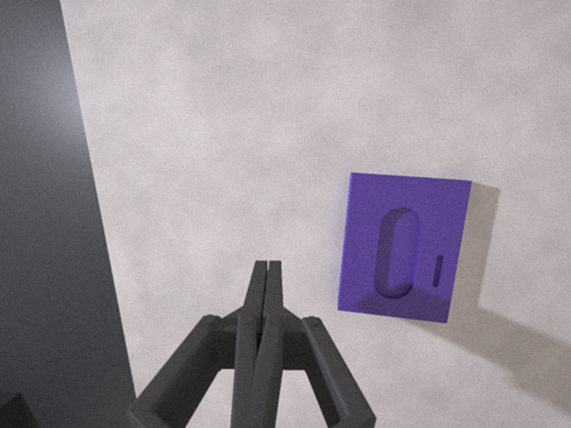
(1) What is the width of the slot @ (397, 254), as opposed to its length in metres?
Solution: 0.024 m
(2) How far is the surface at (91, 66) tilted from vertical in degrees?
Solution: 90°
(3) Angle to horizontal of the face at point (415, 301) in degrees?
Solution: 0°
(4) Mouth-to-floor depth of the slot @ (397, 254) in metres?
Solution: 0.004 m
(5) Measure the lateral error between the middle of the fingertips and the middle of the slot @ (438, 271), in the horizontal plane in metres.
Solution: 0.097 m
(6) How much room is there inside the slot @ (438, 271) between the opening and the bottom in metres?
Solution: 0.004 m
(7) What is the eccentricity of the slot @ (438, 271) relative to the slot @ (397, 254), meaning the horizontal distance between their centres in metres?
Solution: 0.026 m
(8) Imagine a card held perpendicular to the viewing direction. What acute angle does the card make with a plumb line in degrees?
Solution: 77°
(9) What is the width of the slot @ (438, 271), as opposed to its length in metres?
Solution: 0.004 m
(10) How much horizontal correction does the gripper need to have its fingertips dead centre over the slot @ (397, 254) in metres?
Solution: 0.073 m
